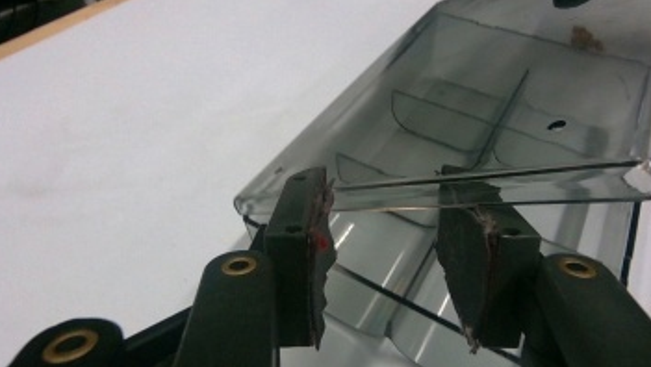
1. Tell me the distance from the camera to the spot at pixel x=217, y=301.
A: 3 centimetres
B: 7 centimetres
C: 14 centimetres
B
2. Tell me the distance from the camera to the spot at pixel x=76, y=158.
A: 24 centimetres
B: 13 centimetres
A
3. Tell me the distance from the camera to the spot at pixel x=425, y=71.
A: 6 centimetres
B: 12 centimetres
C: 26 centimetres
C
4. Tell me the distance from the camera to the spot at pixel x=188, y=189.
A: 41 centimetres
B: 22 centimetres
B
5. Tell me the distance from the camera to the spot at pixel x=510, y=52.
A: 37 centimetres
B: 59 centimetres
C: 23 centimetres
C
6. Tell me the distance from the camera to the spot at pixel x=125, y=232.
A: 20 centimetres
B: 13 centimetres
A
7. How far off is the spot at pixel x=141, y=258 from whoever took this picture?
A: 12 centimetres
B: 19 centimetres
C: 7 centimetres
B
8. Now find how far the spot at pixel x=217, y=301 is from the spot at pixel x=141, y=258.
A: 4 centimetres
B: 2 centimetres
C: 15 centimetres
D: 8 centimetres
C
